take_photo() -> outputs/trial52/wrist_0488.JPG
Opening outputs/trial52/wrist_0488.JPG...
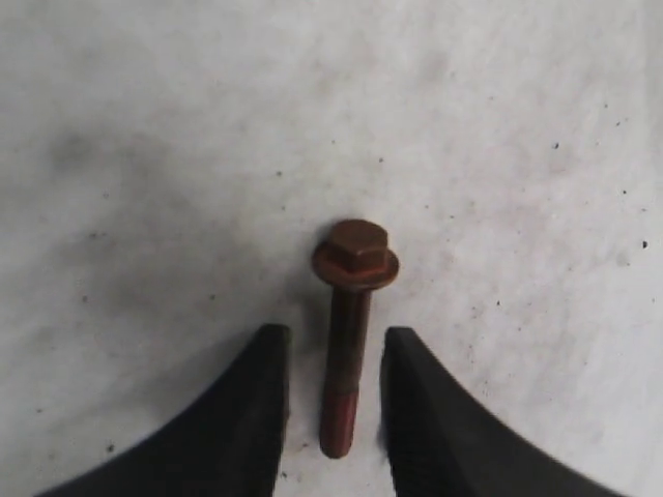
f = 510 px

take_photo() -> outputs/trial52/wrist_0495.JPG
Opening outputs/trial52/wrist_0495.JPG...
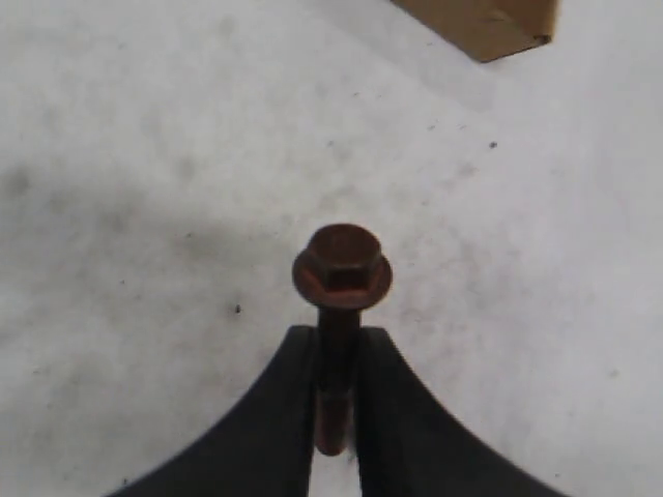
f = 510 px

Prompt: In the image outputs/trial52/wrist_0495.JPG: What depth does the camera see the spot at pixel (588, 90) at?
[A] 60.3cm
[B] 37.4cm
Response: [B]

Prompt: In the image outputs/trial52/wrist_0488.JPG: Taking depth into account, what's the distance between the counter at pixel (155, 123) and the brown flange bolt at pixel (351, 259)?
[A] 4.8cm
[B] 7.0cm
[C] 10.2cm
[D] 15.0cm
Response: [A]

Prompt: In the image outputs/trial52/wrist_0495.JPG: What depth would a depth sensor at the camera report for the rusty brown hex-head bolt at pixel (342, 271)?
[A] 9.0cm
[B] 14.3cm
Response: [A]

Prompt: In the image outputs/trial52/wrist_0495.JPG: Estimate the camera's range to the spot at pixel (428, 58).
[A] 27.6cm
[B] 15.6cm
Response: [A]

